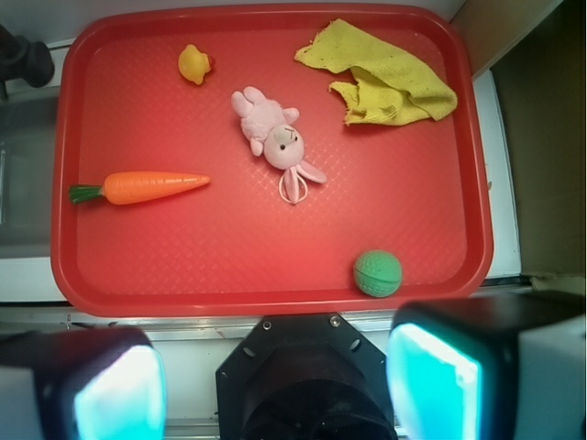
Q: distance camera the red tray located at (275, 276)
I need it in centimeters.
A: 28 centimeters
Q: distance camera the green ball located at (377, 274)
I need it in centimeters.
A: 26 centimeters
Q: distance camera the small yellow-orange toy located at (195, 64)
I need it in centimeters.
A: 28 centimeters
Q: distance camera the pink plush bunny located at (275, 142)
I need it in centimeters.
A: 26 centimeters
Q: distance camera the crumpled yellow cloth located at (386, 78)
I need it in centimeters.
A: 28 centimeters
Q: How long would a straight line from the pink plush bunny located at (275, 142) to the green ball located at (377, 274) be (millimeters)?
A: 143 millimeters
